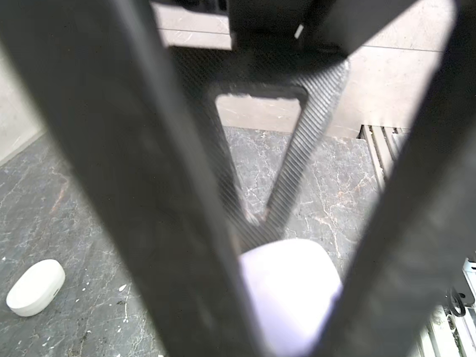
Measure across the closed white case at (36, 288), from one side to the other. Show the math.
Real size ≈ 4.6 cm
Edges: (22, 275), (51, 301)
Apparent size = sqrt((51 - 22)^2 + (301 - 275)^2) = 39 px
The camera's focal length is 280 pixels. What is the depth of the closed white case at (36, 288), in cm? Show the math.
Depth = focal length * real size / apparent size = 280 * 4.6 / 39 = 33.0 cm
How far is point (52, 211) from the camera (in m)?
0.451
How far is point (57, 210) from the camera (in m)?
0.453
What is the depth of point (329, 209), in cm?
48.1
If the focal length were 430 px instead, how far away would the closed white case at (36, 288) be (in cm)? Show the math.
Depth = focal length * real size / apparent size = 430 * 4.6 / 39 = 50.7 cm
